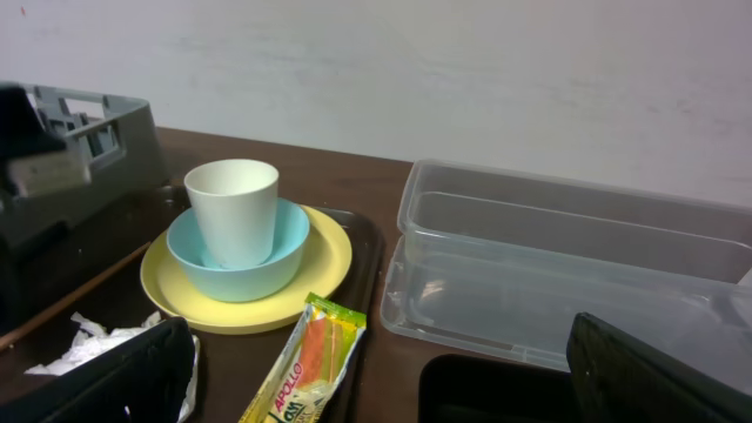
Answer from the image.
Out of the round yellow plate at <256, 316> and the snack wrapper, the one positioned farther from the gripper's fingertips is the round yellow plate.
The sideways direction that takes the gripper away from the small white cup is right.
the way the black tray at <239, 357> has to move sideways to be horizontally centred in the shot: right.
From the camera's view, the light blue dish at <230, 286> is located, with respect to the hand, on the left.
In image terms, the vertical direction the black tray at <239, 357> must move to reach the small white cup is up.
